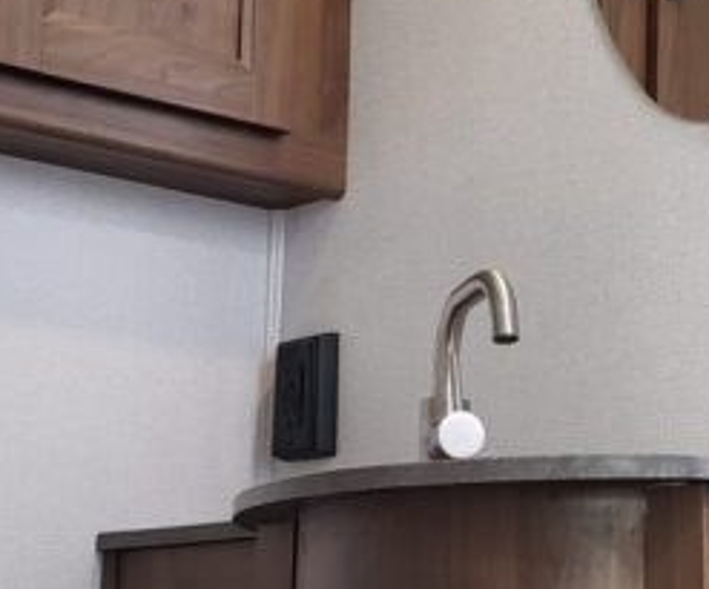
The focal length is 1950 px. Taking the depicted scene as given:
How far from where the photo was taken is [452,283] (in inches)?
95.0

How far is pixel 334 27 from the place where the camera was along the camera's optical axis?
2.62 meters

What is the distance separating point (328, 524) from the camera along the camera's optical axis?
1.70m

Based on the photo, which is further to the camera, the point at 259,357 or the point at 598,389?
the point at 259,357

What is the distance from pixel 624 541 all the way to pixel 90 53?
108 centimetres

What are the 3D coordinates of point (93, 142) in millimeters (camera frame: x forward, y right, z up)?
(2367, -311, 182)

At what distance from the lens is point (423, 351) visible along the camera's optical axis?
243cm

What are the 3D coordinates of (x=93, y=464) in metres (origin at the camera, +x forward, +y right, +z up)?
(2.50, -0.33, -0.21)

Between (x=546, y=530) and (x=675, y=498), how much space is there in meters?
0.11

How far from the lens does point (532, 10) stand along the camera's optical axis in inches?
93.1

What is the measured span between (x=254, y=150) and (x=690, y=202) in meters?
0.66

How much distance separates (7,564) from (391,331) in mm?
551

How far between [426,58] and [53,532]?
2.49 ft

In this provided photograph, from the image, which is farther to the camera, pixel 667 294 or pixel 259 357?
pixel 259 357

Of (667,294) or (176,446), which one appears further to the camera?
(176,446)

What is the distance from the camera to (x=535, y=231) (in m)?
2.30

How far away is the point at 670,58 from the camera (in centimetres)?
214

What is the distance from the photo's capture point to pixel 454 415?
73.3 inches

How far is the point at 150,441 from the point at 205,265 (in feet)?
0.81

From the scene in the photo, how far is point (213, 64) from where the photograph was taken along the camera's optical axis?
96.5 inches

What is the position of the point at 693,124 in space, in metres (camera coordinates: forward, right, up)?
(2.10, 0.37, 0.18)
